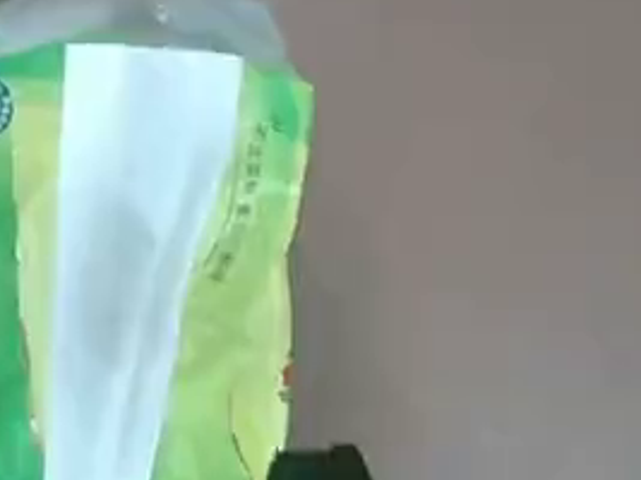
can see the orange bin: NO
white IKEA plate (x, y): not in frame
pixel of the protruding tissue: (128, 325)
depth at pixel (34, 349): 0.195m
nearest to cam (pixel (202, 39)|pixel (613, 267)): pixel (202, 39)
